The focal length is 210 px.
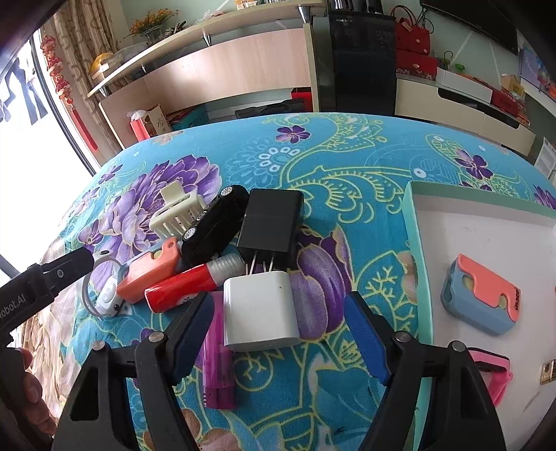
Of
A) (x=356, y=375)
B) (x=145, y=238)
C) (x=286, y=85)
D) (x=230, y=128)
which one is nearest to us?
(x=356, y=375)

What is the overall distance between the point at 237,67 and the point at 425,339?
1434 millimetres

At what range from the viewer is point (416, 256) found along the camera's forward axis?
11.5 centimetres

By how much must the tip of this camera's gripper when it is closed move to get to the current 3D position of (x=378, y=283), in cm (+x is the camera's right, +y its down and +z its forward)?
(6.7, -0.6, 0.0)

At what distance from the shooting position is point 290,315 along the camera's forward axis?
10.8 cm

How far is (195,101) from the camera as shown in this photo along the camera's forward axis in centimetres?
118.5

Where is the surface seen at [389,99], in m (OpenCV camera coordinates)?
(0.588, -0.732, 0.828)

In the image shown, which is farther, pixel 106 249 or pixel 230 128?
pixel 230 128

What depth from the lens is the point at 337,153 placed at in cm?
20.8

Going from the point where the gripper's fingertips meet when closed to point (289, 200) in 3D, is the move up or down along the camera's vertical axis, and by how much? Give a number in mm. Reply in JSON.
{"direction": "up", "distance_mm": 63}

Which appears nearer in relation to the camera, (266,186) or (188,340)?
(188,340)

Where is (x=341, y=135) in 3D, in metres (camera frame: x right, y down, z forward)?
(0.077, -0.123, 0.226)

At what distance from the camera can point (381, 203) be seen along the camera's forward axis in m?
0.167

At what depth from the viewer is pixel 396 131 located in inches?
8.68

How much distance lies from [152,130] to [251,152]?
1.208 meters

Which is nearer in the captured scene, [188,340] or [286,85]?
[188,340]

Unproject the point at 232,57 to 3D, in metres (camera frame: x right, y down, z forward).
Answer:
(-0.262, -1.075, 0.905)

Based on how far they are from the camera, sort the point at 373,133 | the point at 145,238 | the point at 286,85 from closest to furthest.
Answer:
the point at 145,238 → the point at 373,133 → the point at 286,85

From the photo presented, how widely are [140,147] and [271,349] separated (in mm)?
443

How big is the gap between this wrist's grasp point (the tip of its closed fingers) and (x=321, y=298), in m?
0.028

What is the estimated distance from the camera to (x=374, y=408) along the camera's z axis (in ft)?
0.269

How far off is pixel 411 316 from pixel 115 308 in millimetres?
229

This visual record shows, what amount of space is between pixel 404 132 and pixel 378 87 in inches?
36.29

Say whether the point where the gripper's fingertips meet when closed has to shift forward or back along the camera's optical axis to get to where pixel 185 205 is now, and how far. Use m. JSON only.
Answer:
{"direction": "forward", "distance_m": 0.033}

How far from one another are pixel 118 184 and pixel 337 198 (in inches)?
13.41

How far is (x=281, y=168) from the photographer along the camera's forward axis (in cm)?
20.8

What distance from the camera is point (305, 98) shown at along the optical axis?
1.091 metres
